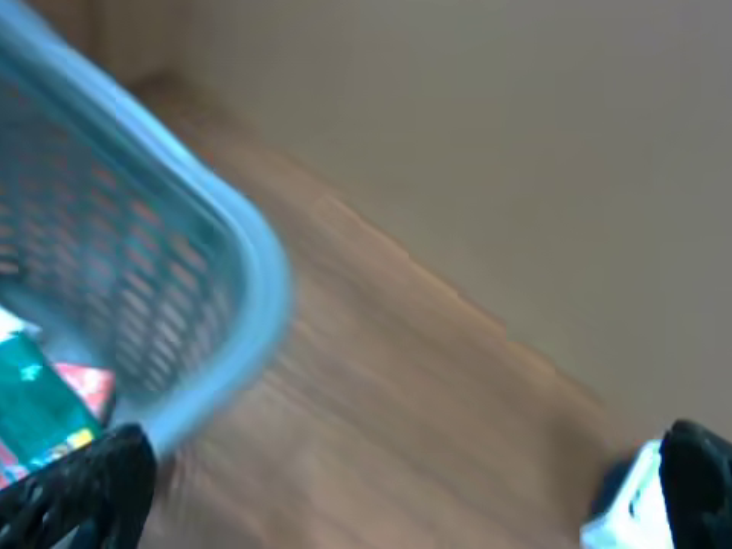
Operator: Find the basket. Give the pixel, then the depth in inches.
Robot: (234, 260), 10.2 inches
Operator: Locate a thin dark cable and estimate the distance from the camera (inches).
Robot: There isn't a thin dark cable in this view.
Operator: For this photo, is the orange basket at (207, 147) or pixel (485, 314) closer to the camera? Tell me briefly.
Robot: I don't see an orange basket.
